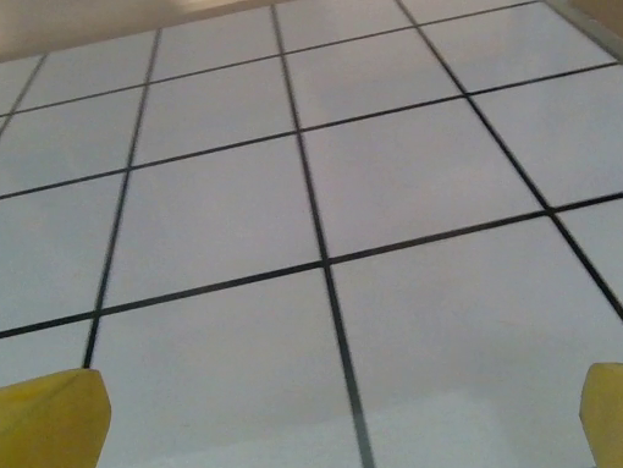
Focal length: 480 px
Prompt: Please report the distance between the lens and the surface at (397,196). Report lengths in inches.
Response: 9.0in

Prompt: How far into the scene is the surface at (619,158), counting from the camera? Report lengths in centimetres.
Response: 21.9cm

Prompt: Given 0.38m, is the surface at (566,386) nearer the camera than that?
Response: yes

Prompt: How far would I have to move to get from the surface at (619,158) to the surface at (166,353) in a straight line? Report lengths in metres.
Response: 0.220m

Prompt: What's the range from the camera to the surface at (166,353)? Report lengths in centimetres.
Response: 19.1cm

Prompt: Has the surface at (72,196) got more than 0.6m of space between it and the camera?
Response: no

